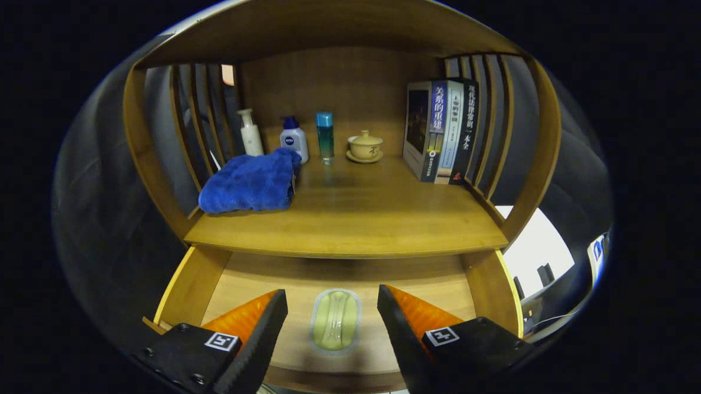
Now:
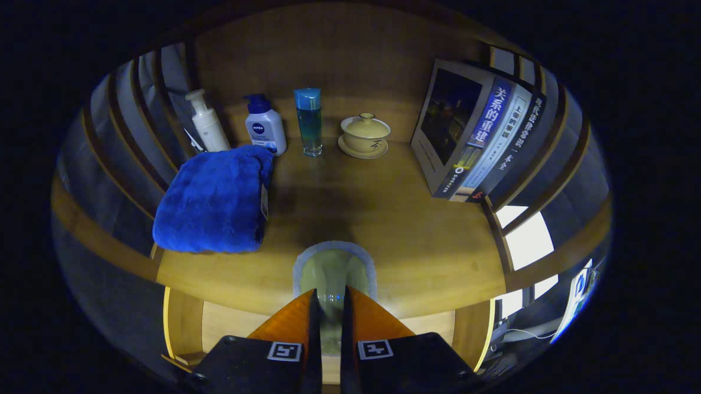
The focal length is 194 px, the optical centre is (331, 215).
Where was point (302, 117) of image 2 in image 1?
[321, 133]
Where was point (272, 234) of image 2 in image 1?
[298, 202]
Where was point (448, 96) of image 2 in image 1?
[416, 108]
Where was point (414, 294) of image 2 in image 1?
[415, 235]
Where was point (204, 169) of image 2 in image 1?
[248, 161]
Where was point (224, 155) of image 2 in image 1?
[264, 156]
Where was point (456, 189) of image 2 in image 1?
[436, 171]
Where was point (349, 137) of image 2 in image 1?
[353, 147]
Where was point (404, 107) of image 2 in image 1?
[393, 126]
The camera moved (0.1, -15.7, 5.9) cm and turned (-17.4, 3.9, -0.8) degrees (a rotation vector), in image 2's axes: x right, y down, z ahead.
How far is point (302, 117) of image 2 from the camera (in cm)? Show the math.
In image 1: (321, 133)
Lens distortion: too large to triangulate
Estimated depth ~ 26.3 cm
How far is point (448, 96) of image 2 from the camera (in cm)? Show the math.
In image 1: (416, 108)
Lens distortion: too large to triangulate
Estimated depth ~ 19.2 cm
